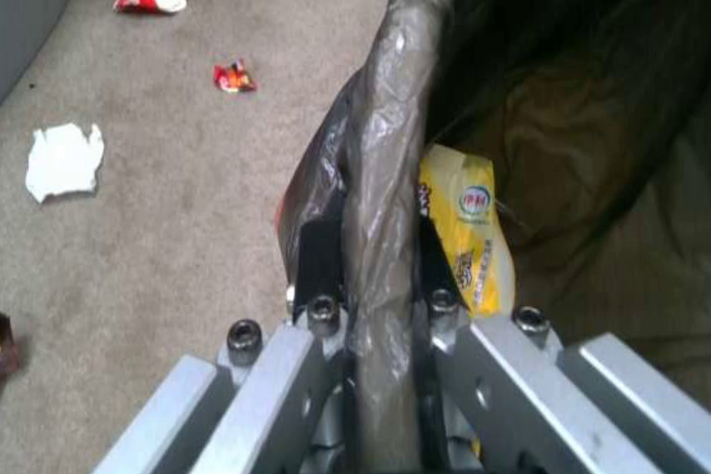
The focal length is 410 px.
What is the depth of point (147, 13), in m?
0.809
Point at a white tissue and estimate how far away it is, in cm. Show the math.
Pixel: (65, 161)
Edge pixels: (57, 125), (70, 194)
Apparent span = sqrt((70 - 57)**2 + (194 - 125)**2) = 70 px
Actual span ~ 9.3 cm
Depth = focal length * actual span / apparent span = 410 * 9.3 / 70 = 54.5 cm
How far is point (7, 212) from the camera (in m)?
0.525
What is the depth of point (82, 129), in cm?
61.1
